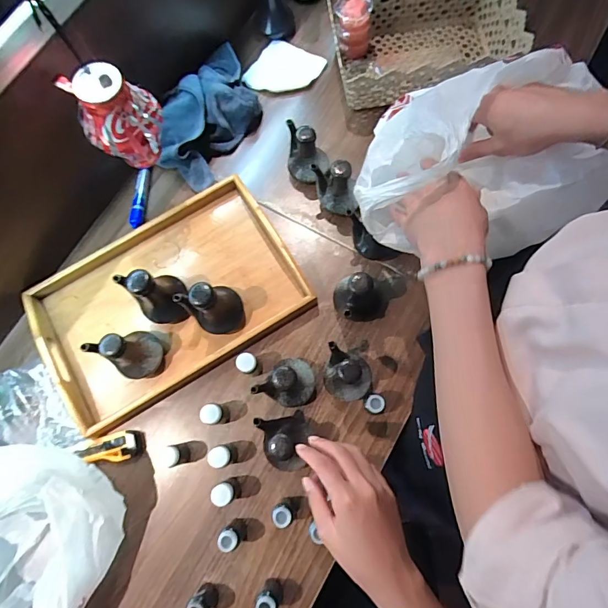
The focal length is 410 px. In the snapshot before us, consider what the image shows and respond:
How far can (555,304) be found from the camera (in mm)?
304

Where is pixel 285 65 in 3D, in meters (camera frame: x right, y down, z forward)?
(-0.035, -0.445, 0.765)

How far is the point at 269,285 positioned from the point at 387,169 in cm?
25.3

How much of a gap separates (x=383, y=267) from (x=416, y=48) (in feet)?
1.410

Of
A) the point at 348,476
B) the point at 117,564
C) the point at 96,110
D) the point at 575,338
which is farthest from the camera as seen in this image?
the point at 117,564

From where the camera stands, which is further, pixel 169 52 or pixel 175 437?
pixel 169 52

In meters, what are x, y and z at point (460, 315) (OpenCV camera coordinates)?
(0.135, 0.010, 0.353)

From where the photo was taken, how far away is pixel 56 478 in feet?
1.540

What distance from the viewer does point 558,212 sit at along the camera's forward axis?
0.463 meters

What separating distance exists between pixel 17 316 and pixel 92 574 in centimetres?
37.8

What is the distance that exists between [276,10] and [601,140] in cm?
56.8

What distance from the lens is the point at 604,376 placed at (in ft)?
0.828

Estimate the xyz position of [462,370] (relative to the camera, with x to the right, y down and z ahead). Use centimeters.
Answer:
(13.8, 5.8, 35.6)

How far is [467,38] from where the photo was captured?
741 mm

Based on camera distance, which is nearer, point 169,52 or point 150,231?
point 150,231

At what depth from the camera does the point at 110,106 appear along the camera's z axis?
0.471 metres

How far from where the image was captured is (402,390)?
583 mm

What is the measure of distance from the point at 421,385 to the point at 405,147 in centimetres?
30.5

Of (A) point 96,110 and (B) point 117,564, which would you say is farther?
(B) point 117,564

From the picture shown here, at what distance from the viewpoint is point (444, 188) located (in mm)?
410

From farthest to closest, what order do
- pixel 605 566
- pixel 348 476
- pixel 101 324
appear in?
pixel 101 324 → pixel 348 476 → pixel 605 566

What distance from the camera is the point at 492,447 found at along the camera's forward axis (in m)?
0.335

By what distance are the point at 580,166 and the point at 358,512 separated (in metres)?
0.428
